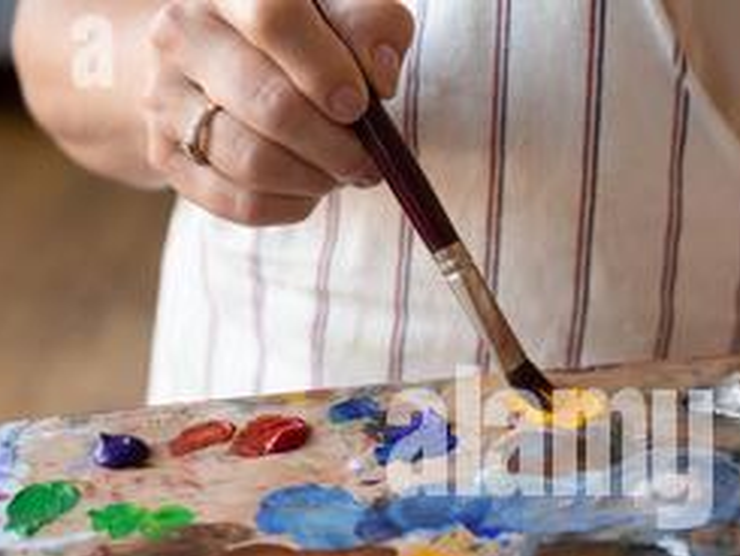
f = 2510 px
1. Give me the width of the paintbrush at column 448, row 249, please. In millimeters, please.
About 12 millimeters, judging by the image.
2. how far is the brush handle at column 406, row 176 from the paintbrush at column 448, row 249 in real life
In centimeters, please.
Approximately 3.0 centimeters.
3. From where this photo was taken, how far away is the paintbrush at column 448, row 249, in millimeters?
About 870 millimeters.
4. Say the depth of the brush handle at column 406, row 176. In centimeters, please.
Close to 85.7 centimeters.
